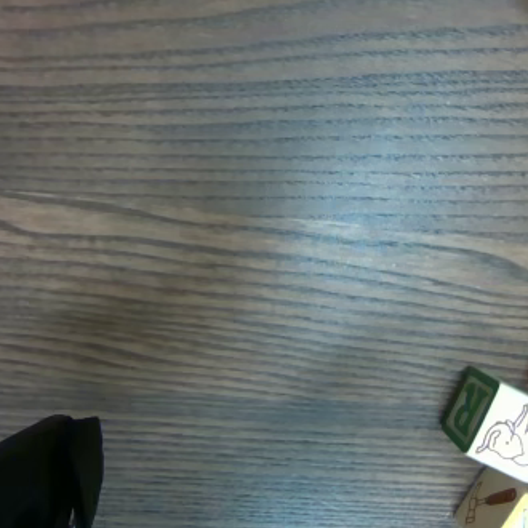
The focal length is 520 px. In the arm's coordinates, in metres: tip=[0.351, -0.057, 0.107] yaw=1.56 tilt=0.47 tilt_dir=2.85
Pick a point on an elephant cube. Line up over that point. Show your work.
Elephant cube: pixel (501, 424)
Going straight down, the gripper lands at: (294, 346)
Gap right in the picture ≈ 0.074 m
Gap up in the picture ≈ -0.025 m
Picture right, in the arm's axes = (cos(yaw), sin(yaw)) = (cos(1.56), sin(1.56)) = (0.011, 1.000)
Picture up, in the arm's axes = (-sin(yaw), cos(yaw)) = (-1.000, 0.011)
Move = gap right × picture right + gap up × picture up = 0.074 × (0.011, 1.000) + (-0.025) × (-1.000, 0.011) = (0.026, 0.074) m
Target = tip + move = (0.351, -0.057) + (0.026, 0.074) = (0.377, 0.017) m
Distance to move = √(0.026² + 0.074²) = 0.078 m
Lined up to begin with (within 0.02 m)? 0.078 ≥ 0.02, so no
